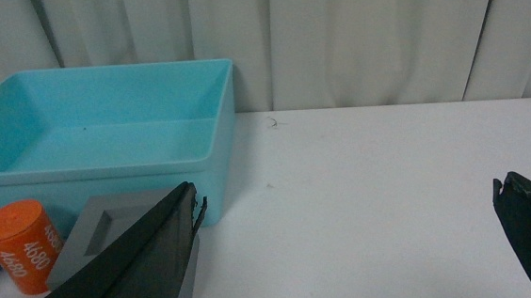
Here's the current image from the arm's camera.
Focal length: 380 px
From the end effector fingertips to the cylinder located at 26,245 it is 0.357 m.
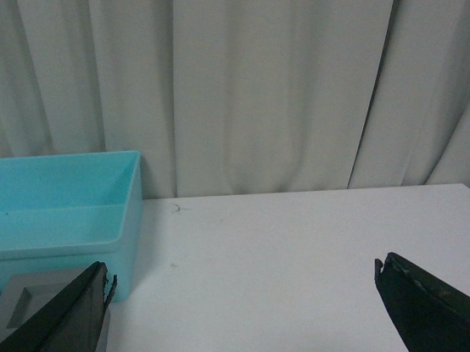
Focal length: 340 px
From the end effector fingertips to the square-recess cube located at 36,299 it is 0.313 m.
